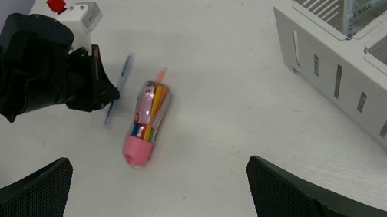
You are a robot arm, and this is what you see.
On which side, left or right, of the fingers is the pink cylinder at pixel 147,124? left
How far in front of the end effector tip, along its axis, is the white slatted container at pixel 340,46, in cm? 14.7cm
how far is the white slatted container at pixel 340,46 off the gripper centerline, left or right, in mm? right by 166mm
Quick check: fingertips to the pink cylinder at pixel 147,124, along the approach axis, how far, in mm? 207mm
